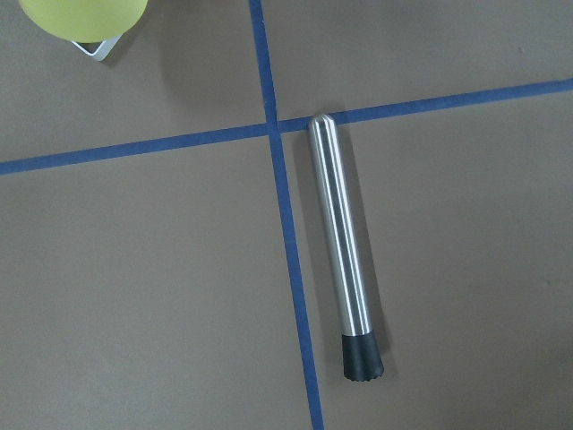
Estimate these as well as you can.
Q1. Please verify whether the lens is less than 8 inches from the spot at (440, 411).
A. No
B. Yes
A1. A

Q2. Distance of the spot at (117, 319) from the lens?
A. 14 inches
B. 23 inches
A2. A

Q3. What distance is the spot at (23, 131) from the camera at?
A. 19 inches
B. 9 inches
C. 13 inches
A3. C

